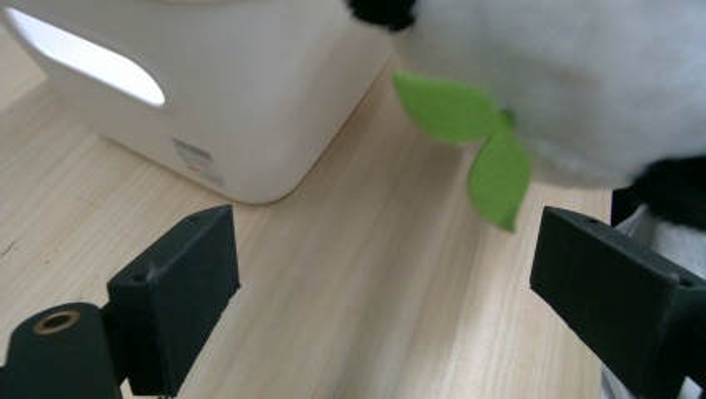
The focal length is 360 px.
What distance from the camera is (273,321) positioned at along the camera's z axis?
206mm

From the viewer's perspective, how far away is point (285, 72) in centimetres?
16.3

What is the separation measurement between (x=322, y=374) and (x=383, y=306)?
5.1cm

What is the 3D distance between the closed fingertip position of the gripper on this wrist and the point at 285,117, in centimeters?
9.4

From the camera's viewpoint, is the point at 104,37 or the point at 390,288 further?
the point at 390,288

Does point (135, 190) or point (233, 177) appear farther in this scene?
point (135, 190)

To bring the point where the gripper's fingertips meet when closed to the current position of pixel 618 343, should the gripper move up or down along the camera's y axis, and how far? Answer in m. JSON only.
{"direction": "down", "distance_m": 0.018}

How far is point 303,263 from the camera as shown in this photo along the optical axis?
224mm

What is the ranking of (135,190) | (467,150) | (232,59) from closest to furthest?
(232,59) → (135,190) → (467,150)

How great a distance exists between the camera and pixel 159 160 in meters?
0.23

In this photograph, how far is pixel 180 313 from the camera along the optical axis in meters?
0.07

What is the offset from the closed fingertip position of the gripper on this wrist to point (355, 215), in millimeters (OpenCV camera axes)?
(-8, 3, 130)

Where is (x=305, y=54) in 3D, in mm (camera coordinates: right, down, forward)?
(-23, -69, 171)

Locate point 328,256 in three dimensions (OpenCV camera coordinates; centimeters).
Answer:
(-1.5, 3.6, 22.7)

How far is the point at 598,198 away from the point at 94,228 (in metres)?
0.35

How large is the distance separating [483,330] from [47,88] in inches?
14.32

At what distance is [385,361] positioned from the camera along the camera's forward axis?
19.9 centimetres

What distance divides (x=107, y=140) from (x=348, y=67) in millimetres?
183

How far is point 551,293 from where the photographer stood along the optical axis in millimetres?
81

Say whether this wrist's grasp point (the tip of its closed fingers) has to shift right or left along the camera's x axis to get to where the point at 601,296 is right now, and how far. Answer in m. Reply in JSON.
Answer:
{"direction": "right", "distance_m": 0.036}

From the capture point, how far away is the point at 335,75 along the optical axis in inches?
8.46

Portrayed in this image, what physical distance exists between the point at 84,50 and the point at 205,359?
17.2cm

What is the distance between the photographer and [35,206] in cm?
23.1

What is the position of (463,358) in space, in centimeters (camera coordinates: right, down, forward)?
(6.2, 8.9, 20.3)

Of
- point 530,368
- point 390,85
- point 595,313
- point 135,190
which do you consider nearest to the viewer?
point 595,313

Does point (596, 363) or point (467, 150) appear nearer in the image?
point (596, 363)

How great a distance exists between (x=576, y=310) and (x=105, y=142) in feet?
0.98
